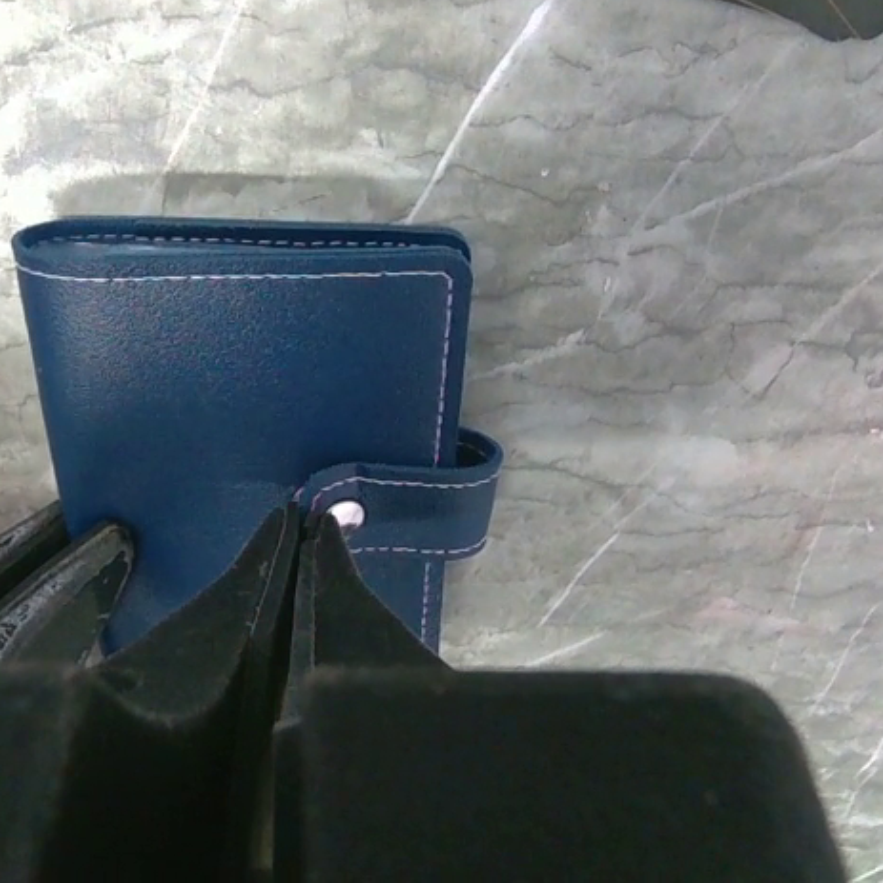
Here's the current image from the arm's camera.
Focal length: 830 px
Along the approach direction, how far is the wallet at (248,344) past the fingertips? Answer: 0.019 m.
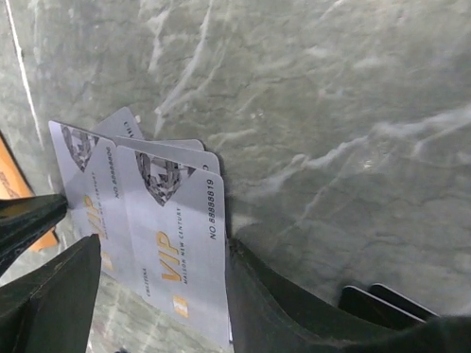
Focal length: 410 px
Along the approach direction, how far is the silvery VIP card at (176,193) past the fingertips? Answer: 0.021 m.
